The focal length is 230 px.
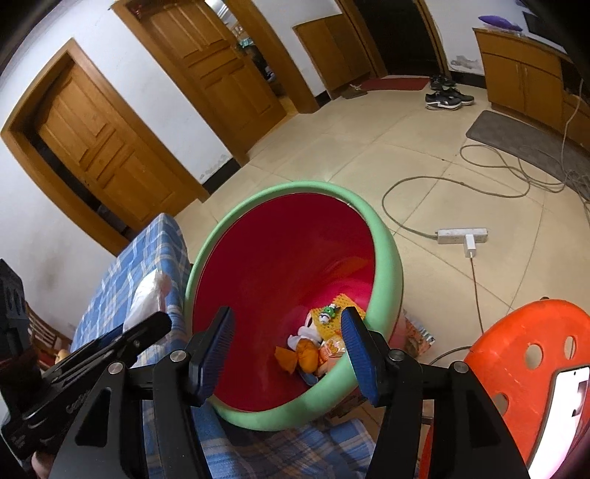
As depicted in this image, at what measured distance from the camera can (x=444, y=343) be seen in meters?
0.48

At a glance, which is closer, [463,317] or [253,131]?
[463,317]

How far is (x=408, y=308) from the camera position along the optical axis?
60.0 cm

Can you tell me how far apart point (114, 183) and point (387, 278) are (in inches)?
90.91

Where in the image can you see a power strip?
(463, 236)

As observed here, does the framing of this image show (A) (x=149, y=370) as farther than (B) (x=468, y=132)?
No

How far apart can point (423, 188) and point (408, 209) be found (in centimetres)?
13.9

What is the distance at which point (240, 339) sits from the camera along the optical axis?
31.1 centimetres

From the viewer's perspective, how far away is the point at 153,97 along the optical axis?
1.16 meters

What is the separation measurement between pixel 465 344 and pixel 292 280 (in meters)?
0.52

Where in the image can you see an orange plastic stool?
[524, 369]

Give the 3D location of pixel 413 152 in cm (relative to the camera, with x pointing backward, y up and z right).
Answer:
(-95.8, 50.8, 62.8)

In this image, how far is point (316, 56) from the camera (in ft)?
5.11

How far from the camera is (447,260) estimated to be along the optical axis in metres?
0.61

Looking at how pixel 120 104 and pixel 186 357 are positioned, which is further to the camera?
pixel 120 104

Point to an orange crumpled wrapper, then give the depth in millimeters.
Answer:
(301,359), 333 millimeters

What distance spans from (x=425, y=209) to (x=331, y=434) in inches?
32.11

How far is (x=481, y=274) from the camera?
51.3 centimetres

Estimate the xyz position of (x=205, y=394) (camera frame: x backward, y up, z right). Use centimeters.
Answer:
(-6.6, -5.1, -3.0)

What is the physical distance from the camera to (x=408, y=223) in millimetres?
765
